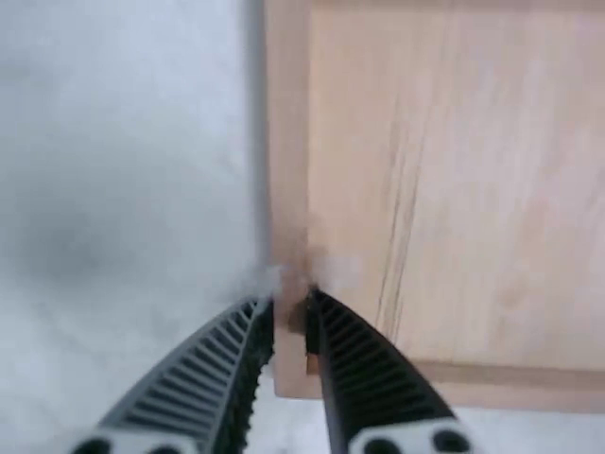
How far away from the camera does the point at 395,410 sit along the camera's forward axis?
0.085 meters

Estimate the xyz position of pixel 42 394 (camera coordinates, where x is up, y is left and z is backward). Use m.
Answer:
(-0.051, 0.080, -0.131)

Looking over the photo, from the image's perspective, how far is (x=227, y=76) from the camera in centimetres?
9.0

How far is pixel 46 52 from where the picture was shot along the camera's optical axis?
0.087 metres

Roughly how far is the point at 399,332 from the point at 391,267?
0.023m

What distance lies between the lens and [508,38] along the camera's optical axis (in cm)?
8.9

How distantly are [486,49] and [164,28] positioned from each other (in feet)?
0.217

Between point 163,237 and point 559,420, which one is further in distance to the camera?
point 559,420

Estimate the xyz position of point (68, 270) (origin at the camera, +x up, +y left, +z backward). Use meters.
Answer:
(-0.011, 0.061, -0.111)

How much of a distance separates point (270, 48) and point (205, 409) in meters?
0.072

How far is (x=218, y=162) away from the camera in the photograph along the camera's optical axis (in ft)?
0.322

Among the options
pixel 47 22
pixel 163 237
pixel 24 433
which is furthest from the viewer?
pixel 24 433

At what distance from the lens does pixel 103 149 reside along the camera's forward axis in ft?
0.317

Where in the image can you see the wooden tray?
(285,142)

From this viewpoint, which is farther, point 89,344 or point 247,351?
point 89,344

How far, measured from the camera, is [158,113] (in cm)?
9.3

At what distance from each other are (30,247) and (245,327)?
0.189 ft

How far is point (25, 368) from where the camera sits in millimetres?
126
